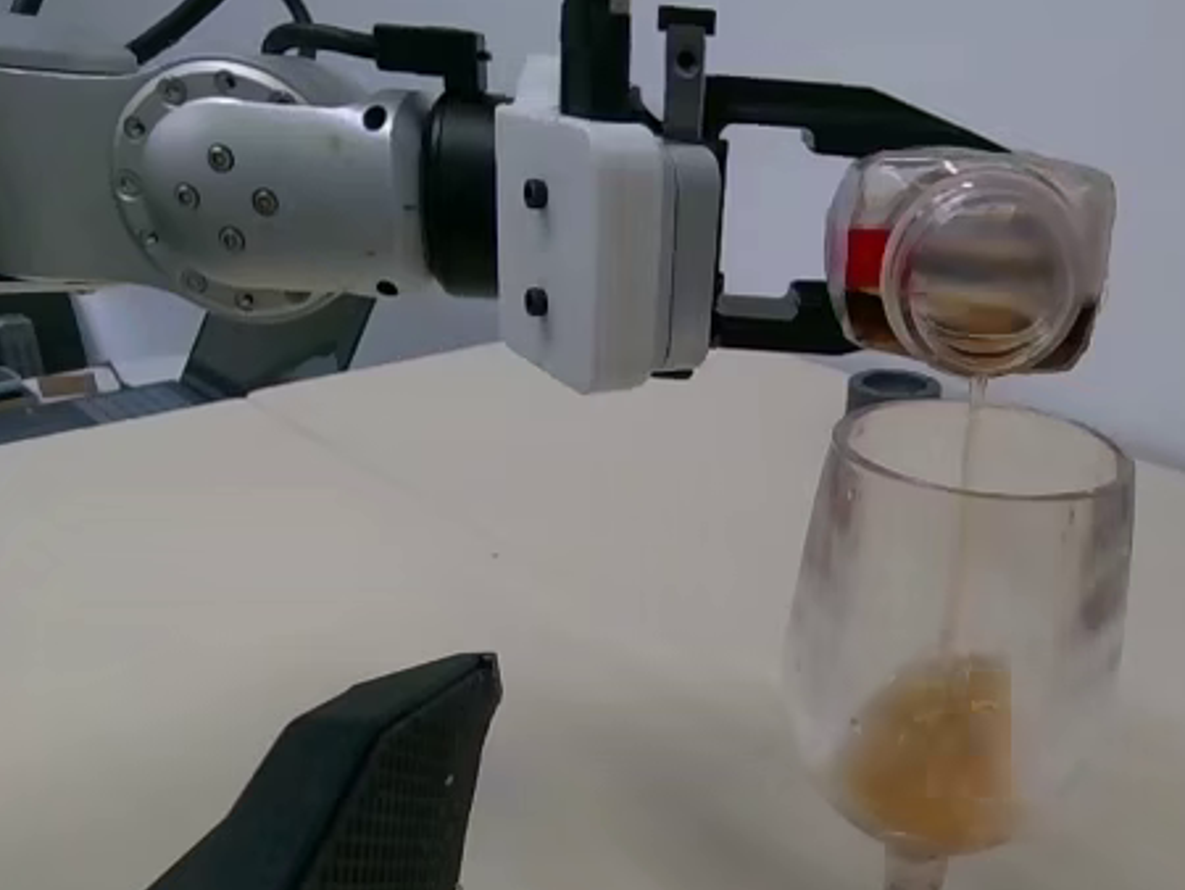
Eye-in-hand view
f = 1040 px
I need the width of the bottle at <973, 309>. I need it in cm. About 5.4 centimetres
